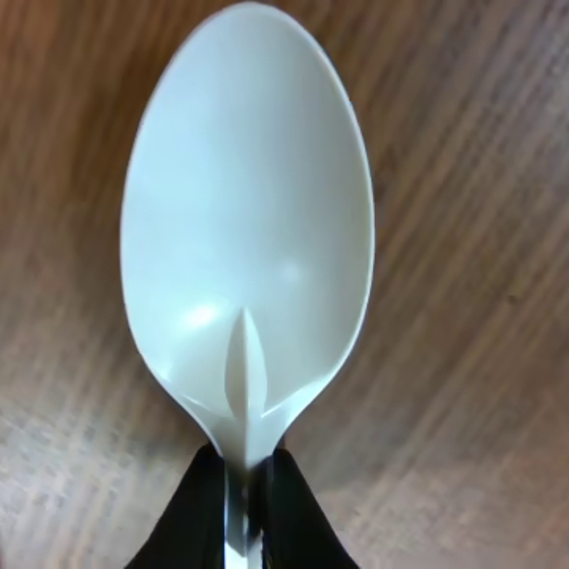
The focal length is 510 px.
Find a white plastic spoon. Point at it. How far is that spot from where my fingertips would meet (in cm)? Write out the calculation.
Where the fingertips would meet: at (242, 470), depth: about 9.5 cm
White plastic spoon: at (247, 222), depth: about 7.9 cm
Ahead = object depth - fingertip depth = 7.9 - 9.5 = -1.6 cm
Right of the fingertips: about 0.1 cm
Down from the fingertips: about -4.4 cm
Distance = sqrt(ahead^2 + right^2 + down^2) = sqrt((-1.6)^2 + 0.1^2 + (-4.4)^2) = 4.7 cm
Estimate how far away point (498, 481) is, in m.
0.099
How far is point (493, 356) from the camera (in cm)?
9.2
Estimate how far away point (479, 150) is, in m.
0.083
